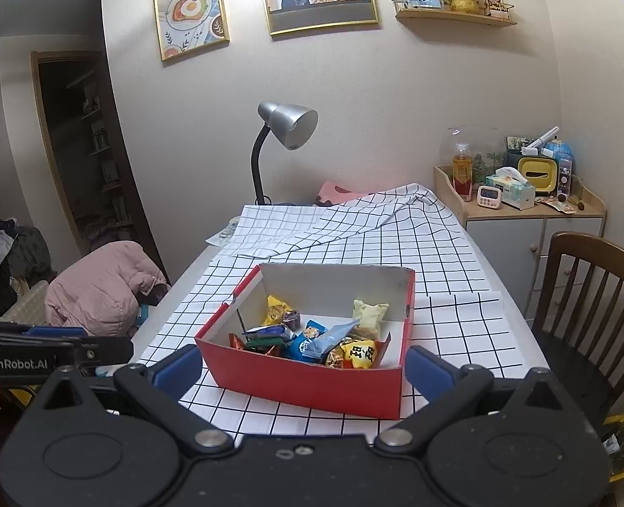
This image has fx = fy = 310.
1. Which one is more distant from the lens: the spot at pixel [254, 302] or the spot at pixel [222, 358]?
spot at pixel [254, 302]
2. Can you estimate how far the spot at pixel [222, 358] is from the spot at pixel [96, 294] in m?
0.875
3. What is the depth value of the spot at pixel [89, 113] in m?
2.420
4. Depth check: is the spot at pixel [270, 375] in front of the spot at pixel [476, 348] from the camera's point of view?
Yes
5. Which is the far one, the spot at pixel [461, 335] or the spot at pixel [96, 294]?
spot at pixel [96, 294]
